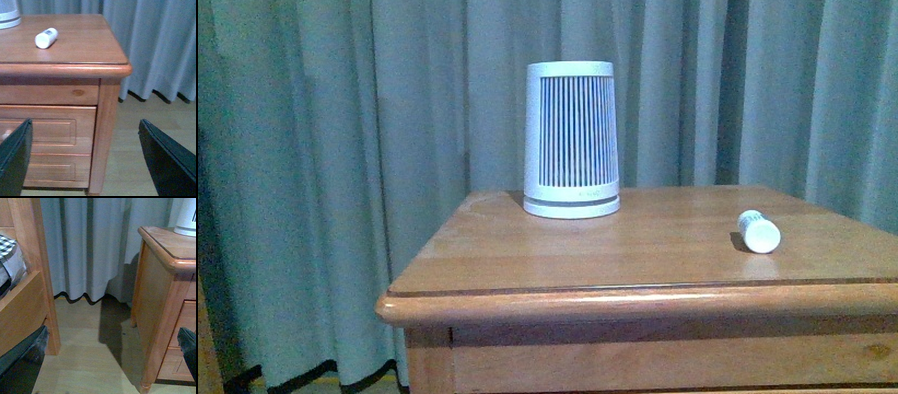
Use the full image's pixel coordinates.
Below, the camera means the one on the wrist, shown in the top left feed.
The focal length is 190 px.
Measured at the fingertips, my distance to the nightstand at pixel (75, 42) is 0.333m.
